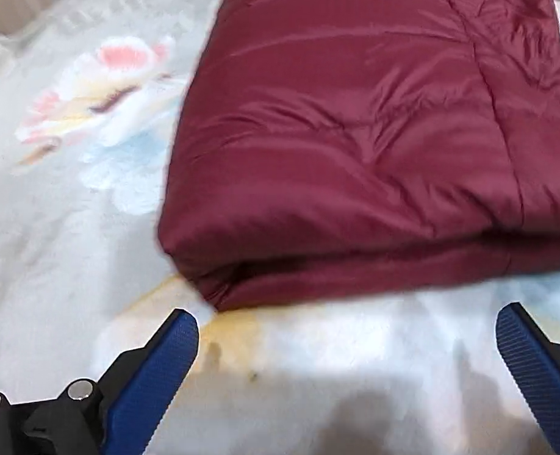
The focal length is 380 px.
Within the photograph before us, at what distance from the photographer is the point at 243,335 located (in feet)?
0.52

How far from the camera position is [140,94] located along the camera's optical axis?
33.4 centimetres

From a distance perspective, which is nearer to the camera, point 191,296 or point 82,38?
point 191,296

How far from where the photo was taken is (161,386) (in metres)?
0.09

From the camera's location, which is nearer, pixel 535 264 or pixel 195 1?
pixel 535 264

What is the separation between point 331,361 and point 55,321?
0.15 meters

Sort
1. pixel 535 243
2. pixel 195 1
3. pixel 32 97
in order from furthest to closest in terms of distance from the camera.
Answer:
1. pixel 195 1
2. pixel 32 97
3. pixel 535 243

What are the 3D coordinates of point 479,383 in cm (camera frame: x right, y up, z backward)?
(7.5, -6.3, -12.3)

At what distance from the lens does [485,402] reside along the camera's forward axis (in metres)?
0.12

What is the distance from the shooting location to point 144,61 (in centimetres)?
38.5

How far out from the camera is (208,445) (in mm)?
124

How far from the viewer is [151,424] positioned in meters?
0.08

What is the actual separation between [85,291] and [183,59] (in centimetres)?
29.4

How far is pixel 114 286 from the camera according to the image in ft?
0.61

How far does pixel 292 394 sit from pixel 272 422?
0.01 metres

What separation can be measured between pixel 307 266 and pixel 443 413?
8.0 cm

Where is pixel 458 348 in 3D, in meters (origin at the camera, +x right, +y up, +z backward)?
(0.071, -0.052, -0.136)

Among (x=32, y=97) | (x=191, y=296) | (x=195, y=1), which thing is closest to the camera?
(x=191, y=296)

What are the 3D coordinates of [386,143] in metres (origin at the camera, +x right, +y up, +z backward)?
(0.041, 0.033, -0.137)

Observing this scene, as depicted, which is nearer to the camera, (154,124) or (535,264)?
(535,264)

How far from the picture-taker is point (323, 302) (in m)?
0.16

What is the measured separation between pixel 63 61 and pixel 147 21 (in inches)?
4.81

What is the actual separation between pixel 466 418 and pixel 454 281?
0.06 meters
